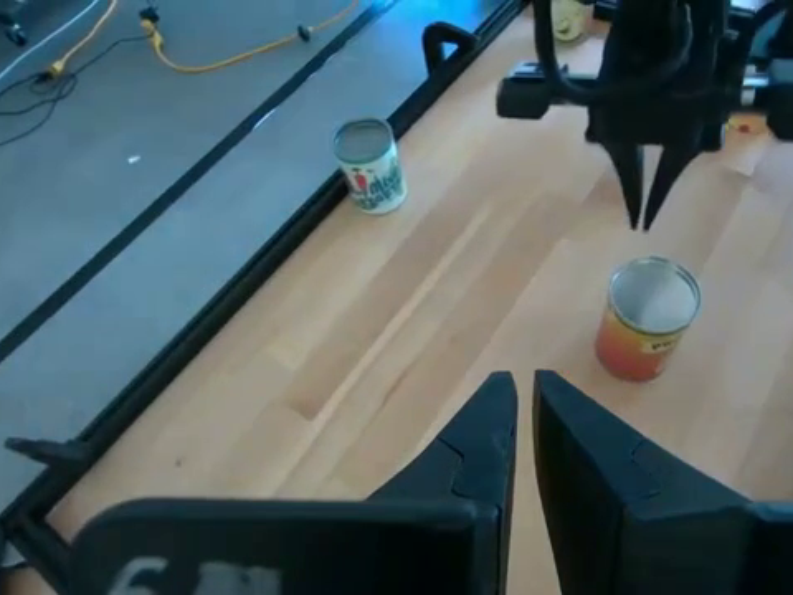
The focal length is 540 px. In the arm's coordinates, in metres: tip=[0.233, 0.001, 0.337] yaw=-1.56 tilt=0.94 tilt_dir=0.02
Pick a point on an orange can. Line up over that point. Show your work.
Orange can: pixel (653, 291)
Going straight down, the gripper lands at: (489, 587)
Offset right in the picture ≈ 0.128 m
Offset up in the picture ≈ 0.190 m
Picture right, in the arm's axes = (cos(yaw), sin(yaw)) = (cos(-1.56), sin(-1.56)) = (0.011, -1.000)
Picture up, in the arm's axes = (-sin(yaw), cos(yaw)) = (1.000, 0.011)
Move = offset right × picture right + offset up × picture up = 0.128 × (0.011, -1.000) + 0.190 × (1.000, 0.011) = (0.191, -0.126) m
Target = tip + move = (0.233, 0.001) + (0.191, -0.126) = (0.424, -0.125) m
Length of the move = √(0.191² + (-0.126)²) = 0.229 m
Lined up already (within 0.02 m)? 0.229 ≥ 0.02, so no
